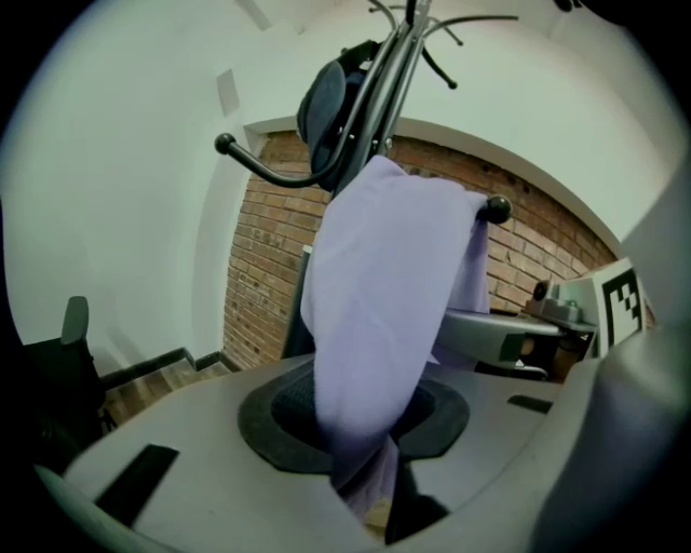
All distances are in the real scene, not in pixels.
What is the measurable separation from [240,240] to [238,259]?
0.334 feet

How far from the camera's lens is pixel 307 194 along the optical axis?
0.621 metres

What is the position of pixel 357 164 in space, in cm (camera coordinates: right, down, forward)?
(1.0, -10.8, 14.2)

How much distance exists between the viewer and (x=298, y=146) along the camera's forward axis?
24.34 inches

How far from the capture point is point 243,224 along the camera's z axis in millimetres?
730

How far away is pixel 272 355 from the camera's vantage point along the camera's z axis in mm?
740

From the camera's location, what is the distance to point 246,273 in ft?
2.435

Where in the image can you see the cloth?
(379,313)

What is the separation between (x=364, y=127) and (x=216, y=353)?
1311 millimetres

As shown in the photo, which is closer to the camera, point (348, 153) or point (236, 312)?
point (348, 153)

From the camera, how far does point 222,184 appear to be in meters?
0.604

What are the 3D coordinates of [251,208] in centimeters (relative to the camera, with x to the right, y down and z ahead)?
(-48.1, -33.0, 71.1)

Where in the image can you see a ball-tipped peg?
[498, 210]

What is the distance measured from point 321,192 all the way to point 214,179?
519 millimetres

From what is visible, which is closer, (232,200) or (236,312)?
(232,200)

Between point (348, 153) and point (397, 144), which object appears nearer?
point (348, 153)

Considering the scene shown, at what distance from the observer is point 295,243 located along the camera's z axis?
64.9cm

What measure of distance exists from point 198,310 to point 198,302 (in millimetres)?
45

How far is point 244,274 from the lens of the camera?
0.747 metres
